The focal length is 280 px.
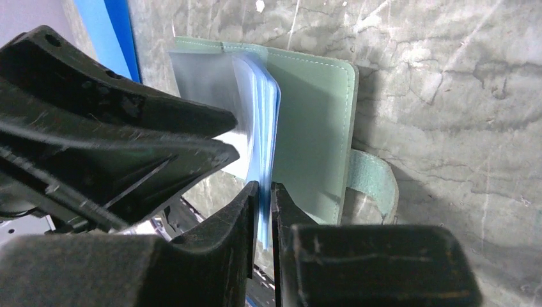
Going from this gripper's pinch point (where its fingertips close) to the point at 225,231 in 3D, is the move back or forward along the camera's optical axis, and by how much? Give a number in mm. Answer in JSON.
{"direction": "back", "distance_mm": 70}

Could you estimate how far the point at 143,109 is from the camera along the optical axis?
0.566 feet

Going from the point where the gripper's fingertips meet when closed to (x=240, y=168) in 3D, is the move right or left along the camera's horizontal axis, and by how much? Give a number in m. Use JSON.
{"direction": "left", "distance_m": 0.022}

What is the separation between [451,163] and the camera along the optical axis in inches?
4.14

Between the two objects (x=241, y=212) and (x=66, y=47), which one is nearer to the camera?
(x=241, y=212)

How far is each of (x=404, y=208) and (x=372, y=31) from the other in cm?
7.8

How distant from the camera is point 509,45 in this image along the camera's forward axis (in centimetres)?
8.2

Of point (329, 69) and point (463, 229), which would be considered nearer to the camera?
point (463, 229)

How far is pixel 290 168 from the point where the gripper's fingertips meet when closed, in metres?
0.03

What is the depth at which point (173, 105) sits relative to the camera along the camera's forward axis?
175mm

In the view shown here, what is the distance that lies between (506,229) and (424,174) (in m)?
0.03

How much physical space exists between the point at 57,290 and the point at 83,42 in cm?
64.2

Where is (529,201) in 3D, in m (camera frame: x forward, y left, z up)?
(0.091, -0.084, -0.016)

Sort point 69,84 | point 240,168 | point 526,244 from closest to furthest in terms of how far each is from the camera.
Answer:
point 526,244 < point 69,84 < point 240,168

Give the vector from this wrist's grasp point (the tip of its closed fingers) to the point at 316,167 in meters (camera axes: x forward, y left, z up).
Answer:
(0.008, -0.028, 0.010)

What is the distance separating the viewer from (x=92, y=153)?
13.4 centimetres

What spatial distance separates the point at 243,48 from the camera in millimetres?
175

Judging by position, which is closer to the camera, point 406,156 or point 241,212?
point 241,212

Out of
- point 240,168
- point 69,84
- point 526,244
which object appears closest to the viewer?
point 526,244

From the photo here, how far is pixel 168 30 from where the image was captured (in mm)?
243

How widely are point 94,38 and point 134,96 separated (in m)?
0.32

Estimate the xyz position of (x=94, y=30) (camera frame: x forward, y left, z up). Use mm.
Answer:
(373, 247, 166)

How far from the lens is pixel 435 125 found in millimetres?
105

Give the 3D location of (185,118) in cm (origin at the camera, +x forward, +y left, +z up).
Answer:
(18.2, 5.9, 2.2)

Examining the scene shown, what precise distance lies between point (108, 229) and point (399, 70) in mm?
167

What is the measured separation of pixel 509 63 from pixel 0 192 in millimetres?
225

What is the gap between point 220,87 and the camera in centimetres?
20.2
